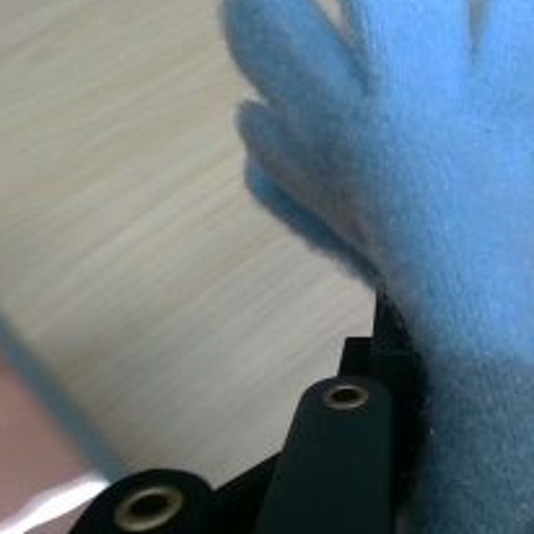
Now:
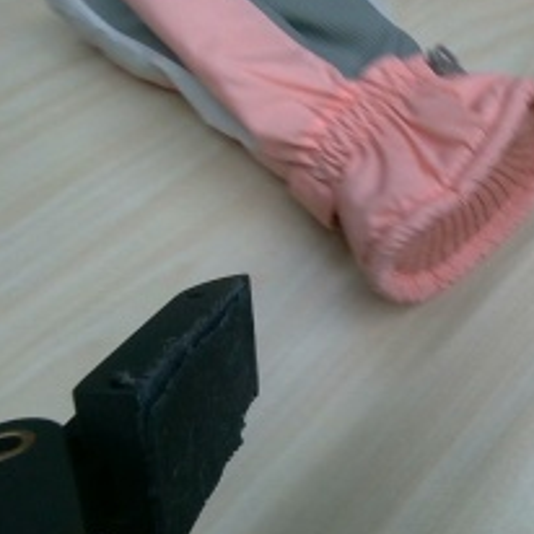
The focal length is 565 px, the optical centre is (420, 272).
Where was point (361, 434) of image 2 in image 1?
out of view
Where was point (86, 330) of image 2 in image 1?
[352, 317]
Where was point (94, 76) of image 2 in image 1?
hidden
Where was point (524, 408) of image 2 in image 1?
out of view
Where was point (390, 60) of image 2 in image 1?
out of view
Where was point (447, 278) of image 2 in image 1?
out of view
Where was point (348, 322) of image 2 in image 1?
out of view
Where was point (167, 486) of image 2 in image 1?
on the gripper
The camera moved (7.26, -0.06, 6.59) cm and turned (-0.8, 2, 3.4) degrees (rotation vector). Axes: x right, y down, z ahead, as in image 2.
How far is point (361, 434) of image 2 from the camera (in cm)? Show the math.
Match in image 1: out of view, so can't triangulate
Estimated depth ≈ 18.2 cm
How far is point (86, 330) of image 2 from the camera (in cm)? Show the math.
Match in image 1: (352, 317)
Lens distortion: small
With the camera's turn undone = (352, 317) rotated by (0.8, -2, -3.4) degrees = (335, 314)
Disparity in x = 335 - 86 = 249 px
Pixels from centre = 335 - 420 = -85 px
Depth = (focal length · move right - pixels from centre · move ahead) / disparity = (565 · 7.26 - (-85) · 6.59) / 249 = (4101.9 - (-560.15)) / 249 = 4662.05 / 249 = 18.7 cm
